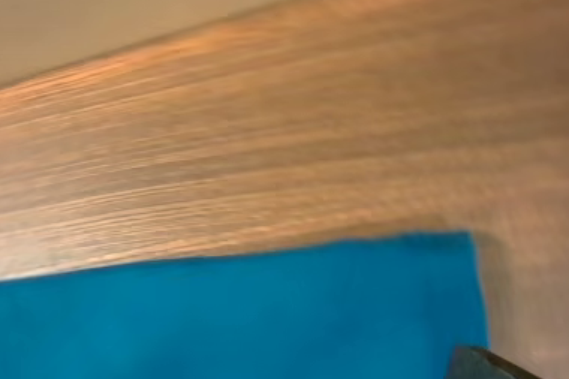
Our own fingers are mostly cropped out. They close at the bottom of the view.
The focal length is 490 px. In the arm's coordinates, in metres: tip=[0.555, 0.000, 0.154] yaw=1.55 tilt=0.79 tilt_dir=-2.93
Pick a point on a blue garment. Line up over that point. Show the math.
Blue garment: at (265, 355)
Where the gripper would land: (298, 363)
Gap right in the picture ~ -0.016 m
Gap up in the picture ~ 0.004 m
Picture right, in the arm's axes = (cos(yaw), sin(yaw)) = (cos(1.55), sin(1.55)) = (0.021, 1.000)
Picture up, in the arm's axes = (-sin(yaw), cos(yaw)) = (-1.000, 0.021)
Move = gap right * picture right + gap up * picture up = -0.016 * (0.021, 1.000) + 0.004 * (-1.000, 0.021) = (-0.004, -0.016) m
Target = tip + move = (0.555, 0.000) + (-0.004, -0.016) = (0.551, -0.016) m
Length of the move = sqrt((-0.004)**2 + (-0.016)**2) = 0.016 m
Already lined up (within 0.02 m)? 0.016 < 0.02, so yes
